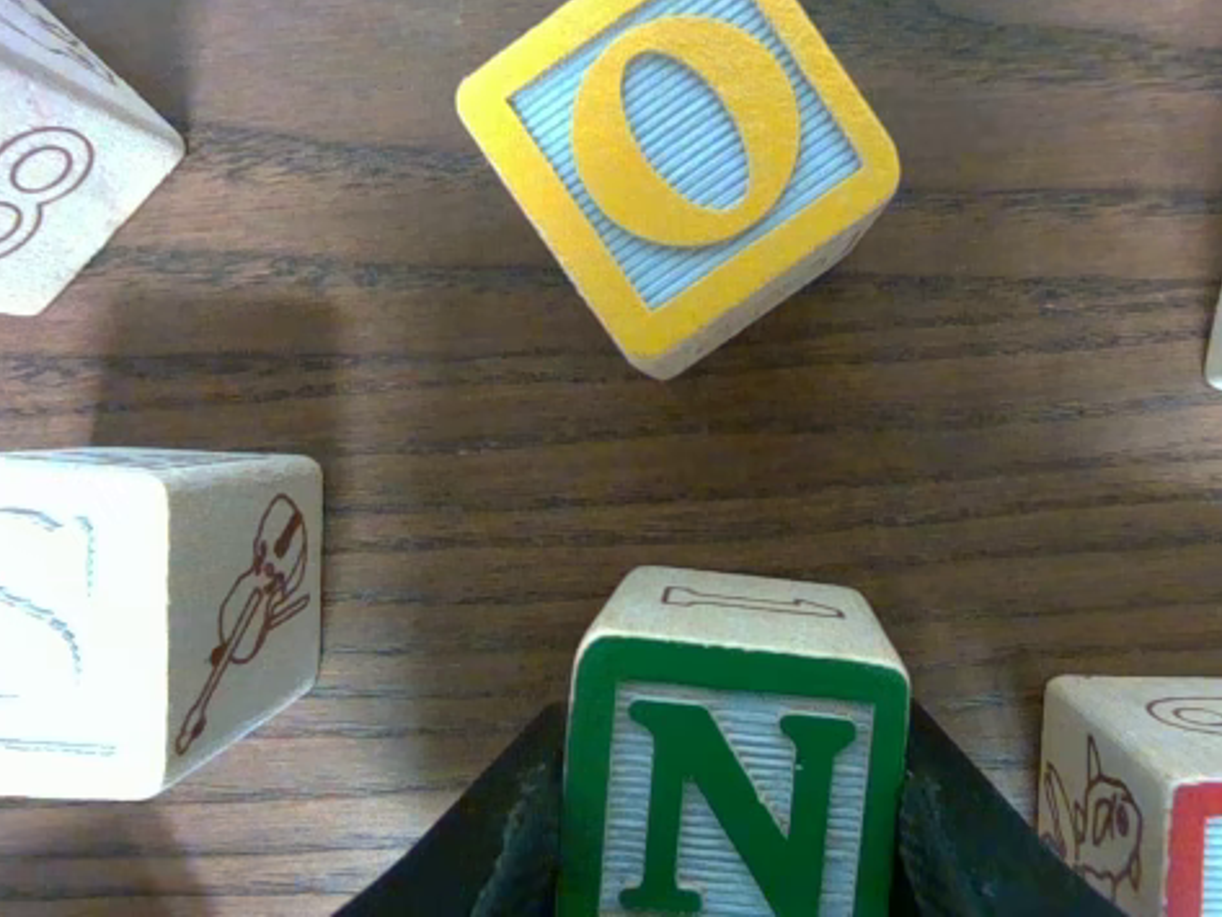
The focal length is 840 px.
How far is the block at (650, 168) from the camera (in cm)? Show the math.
Actual span ≈ 2.9 cm
Edges: (547, 240), (827, 46)
Span in pixels = √((827 - 547)² + (240 - 46)²) = 341 px
Distance = focal length × actual span / span in pixels = 840 × 2.9 / 341 = 7.1 cm
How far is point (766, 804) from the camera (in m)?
0.073
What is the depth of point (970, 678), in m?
0.104
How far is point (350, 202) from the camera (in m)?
0.102
